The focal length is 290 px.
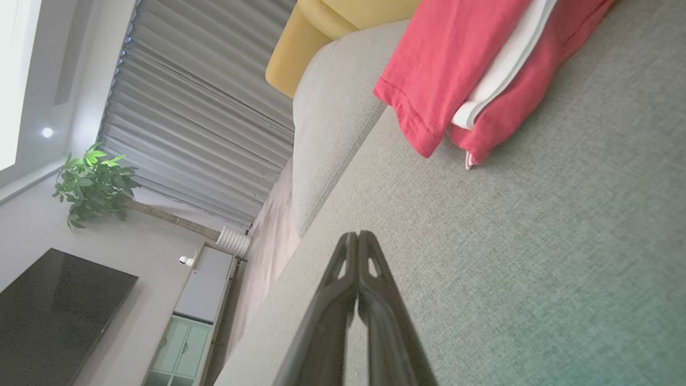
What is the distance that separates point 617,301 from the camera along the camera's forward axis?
9.6 cm

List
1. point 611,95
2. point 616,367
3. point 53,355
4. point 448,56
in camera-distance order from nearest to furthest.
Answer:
point 616,367 → point 611,95 → point 448,56 → point 53,355

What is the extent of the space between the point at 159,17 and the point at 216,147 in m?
1.421

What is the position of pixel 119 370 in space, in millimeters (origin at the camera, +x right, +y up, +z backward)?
(-1630, -1288, -2008)

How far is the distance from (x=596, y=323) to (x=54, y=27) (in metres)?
3.966

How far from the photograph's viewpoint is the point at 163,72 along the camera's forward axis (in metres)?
3.326

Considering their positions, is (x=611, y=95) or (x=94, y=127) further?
(x=94, y=127)

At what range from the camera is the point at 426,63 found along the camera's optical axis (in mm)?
223

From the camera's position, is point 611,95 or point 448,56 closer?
point 611,95

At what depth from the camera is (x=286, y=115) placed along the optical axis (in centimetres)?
362.7

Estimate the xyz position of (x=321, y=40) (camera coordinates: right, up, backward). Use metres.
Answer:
(-0.179, 1.287, -2.565)

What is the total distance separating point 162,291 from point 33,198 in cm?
157.6

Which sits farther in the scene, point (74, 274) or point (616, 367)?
point (74, 274)

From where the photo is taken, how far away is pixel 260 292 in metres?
2.104

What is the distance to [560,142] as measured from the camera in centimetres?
14.1

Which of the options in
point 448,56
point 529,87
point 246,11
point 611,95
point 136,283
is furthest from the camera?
point 246,11

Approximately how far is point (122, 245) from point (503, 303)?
363.1cm

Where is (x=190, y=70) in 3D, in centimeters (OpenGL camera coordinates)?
(-167.8, 134.4, -334.6)

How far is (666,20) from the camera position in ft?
0.402

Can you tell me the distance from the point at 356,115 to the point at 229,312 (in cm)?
278.1

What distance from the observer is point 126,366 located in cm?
205.3

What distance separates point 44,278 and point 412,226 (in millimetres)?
3090

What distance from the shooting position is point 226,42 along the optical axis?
328.3cm
